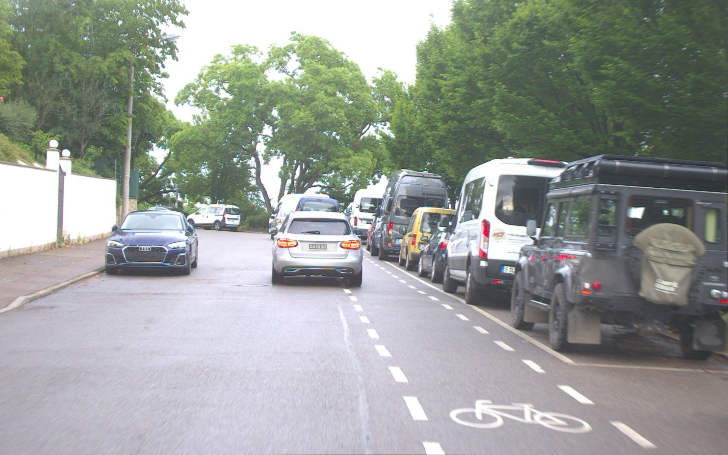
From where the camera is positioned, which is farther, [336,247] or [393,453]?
[336,247]

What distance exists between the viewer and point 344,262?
24322mm

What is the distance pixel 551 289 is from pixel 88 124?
39.7 m

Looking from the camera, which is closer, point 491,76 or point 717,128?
point 717,128

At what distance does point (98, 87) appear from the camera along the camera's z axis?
53.2 meters

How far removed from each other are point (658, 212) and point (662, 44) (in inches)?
107

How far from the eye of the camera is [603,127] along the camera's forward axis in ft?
80.0

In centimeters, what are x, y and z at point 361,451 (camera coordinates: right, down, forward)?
(0, 141, 807)

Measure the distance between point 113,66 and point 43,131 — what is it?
16.8ft

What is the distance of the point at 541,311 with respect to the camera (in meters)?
17.2

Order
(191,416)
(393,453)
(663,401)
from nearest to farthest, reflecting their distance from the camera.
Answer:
1. (393,453)
2. (191,416)
3. (663,401)

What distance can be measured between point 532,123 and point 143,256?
9241 millimetres

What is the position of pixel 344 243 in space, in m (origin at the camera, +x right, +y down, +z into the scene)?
(-0.32, 0.38, 24.41)

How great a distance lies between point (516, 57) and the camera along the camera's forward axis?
22.9 m

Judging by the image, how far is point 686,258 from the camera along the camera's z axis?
13672mm

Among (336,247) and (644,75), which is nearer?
(644,75)

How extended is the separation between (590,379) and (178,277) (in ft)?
51.8

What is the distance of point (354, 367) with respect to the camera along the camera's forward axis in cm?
1238

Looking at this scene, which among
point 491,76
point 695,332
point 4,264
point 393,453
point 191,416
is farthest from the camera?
point 4,264

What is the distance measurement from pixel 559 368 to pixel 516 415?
3.38 m

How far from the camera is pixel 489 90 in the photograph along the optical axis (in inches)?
979

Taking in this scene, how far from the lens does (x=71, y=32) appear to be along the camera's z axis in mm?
55615

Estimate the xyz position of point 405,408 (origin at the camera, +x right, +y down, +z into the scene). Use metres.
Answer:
(0.33, 1.41, 9.89)
